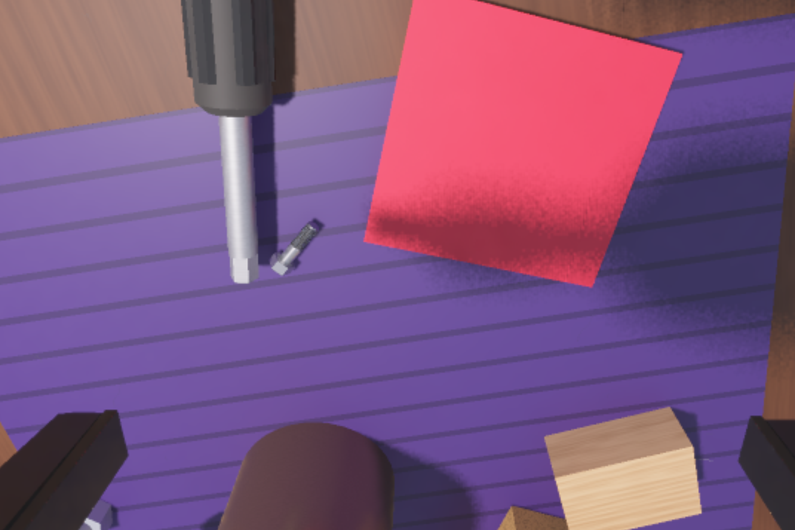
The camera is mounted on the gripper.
the surface at (424, 463) in-plane gripper correction (centimeters): 0.6 left / 12.4 down
lateral and vertical TCP move to the nut at (95, 526) (centimeters): 14.9 left / 14.5 down
alignment offset from the tool axis to the block at (625, 474) (centimeters): 7.5 right / 11.0 down
forward distance from the gripper tips along the tool axis to the nut at (95, 526) (centimeters): 10.5
L/R offset from the jaws to the screwdriver at (229, 25) (centimeters): 5.7 left
lateral and vertical TCP move to the tile at (513, 138) (centimeters): 2.6 right / 2.5 up
forward distance from the gripper tips along the tool axis to the block at (625, 474) (centimeters): 9.9
wrist-cam vertical offset from the gripper axis to the screwdriver at (229, 25) (centimeters): 6.1 up
